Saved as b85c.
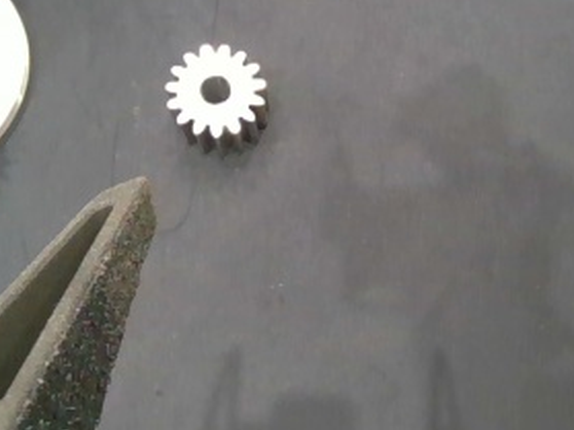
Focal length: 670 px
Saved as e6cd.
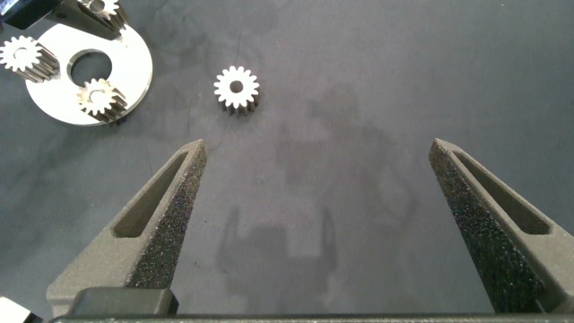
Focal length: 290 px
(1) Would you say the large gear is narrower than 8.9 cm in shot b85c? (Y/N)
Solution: Y
